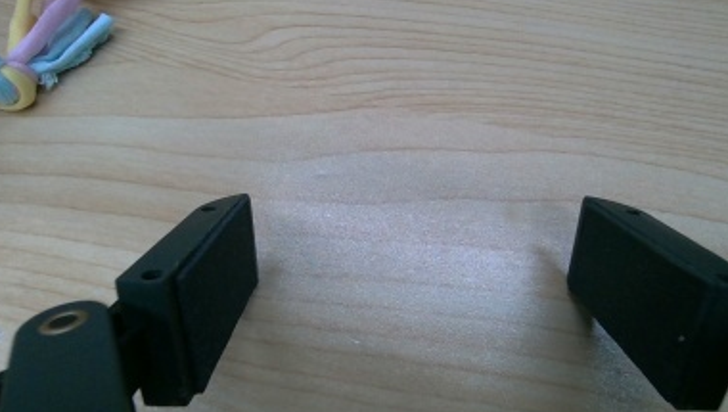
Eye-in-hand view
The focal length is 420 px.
Of point x=397, y=370 and point x=227, y=138, which one is farther from the camera? Format: JSON Answer: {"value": "point x=227, y=138"}
How far away from the viewer does point x=587, y=140 sit? I need it in cm. A rough figure will do. Format: JSON Answer: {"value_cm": 12}
From this vantage point, how far off is point x=531, y=152? I need it in cm. A rough figure will do. Format: JSON Answer: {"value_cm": 12}
which one closer to camera, point x=614, y=108 or point x=615, y=232? Format: JSON Answer: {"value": "point x=615, y=232"}
Where along the depth axis is point x=686, y=64, counting from the camera? I need it in cm. A rough figure will do. Format: JSON Answer: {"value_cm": 13}
What's the straight distance from point x=397, y=370 over to point x=227, y=138? I need it in cm. A rough figure will do. Format: JSON Answer: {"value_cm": 8}
How far apart are point x=686, y=64 and point x=531, y=152 in real space, point to point? I need it in cm. A rough figure will do. Format: JSON Answer: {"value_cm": 7}
